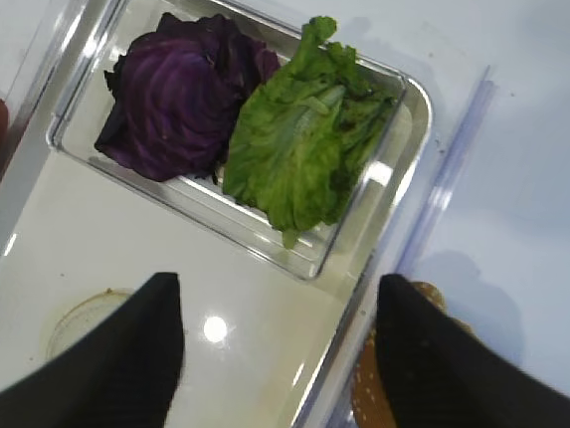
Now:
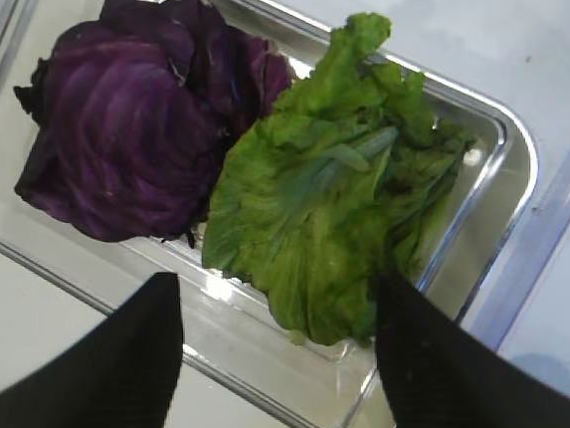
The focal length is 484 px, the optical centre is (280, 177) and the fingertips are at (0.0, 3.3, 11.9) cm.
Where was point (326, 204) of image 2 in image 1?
[304, 141]
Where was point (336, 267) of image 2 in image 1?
[311, 179]
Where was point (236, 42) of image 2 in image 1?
[246, 44]
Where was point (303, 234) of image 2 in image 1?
[290, 164]
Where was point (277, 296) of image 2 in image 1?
[273, 208]
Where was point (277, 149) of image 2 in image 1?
[272, 102]
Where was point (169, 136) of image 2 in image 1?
[205, 98]
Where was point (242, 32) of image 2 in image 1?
[249, 38]
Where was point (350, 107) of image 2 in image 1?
[316, 74]
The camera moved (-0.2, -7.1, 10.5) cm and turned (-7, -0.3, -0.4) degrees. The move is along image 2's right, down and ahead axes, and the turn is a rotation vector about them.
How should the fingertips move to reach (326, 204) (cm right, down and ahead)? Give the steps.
Match in image 1: (304, 141)
Lens distortion: small
With the camera's turn undone = (304, 141) rotated by (7, 0.3, 0.4) degrees = (307, 81)
Disparity in y = 81 - 204 = -123 px
Pixels from centre = 81 - 177 = -96 px
Depth = (focal length · move down - pixels from centre · move ahead) / disparity = (484 · (-7.1) - (-96) · 10.5) / (-123) = (-3436.4 - (-1008)) / (-123) = -2428.4 / (-123) = 19.7 cm
Right of the camera = (x - centre x) · depth / focal length = (326 - 280) · 19.7 / 484 = 1.9 cm
Down from the camera = (y - centre y) · depth / focal length = (204 - 177) · 19.7 / 484 = 1.1 cm
Offset = (right, down, depth) - fingertips = (1.9, 1.1, 19.7) - (0.0, 3.3, 11.9) = (1.9, -2.2, 7.8) cm
Between the fingers? no
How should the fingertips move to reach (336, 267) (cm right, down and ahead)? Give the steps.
Match in image 1: (311, 179)
Lens distortion: small
With the camera's turn undone = (311, 179) rotated by (7, 0.3, 0.4) degrees = (314, 120)
Disparity in y = 120 - 267 = -147 px
Pixels from centre = 120 - 177 = -57 px
Depth = (focal length · move down - pixels from centre · move ahead) / disparity = (484 · (-7.1) - (-57) · 10.5) / (-147) = (-3436.4 - (-598.5)) / (-147) = -2837.9 / (-147) = 19.3 cm
Right of the camera = (x - centre x) · depth / focal length = (336 - 280) · 19.3 / 484 = 2.2 cm
Down from the camera = (y - centre y) · depth / focal length = (267 - 177) · 19.3 / 484 = 3.6 cm
Offset = (right, down, depth) - fingertips = (2.2, 3.6, 19.3) - (0.0, 3.3, 11.9) = (2.2, 0.3, 7.4) cm
Between the fingers? no
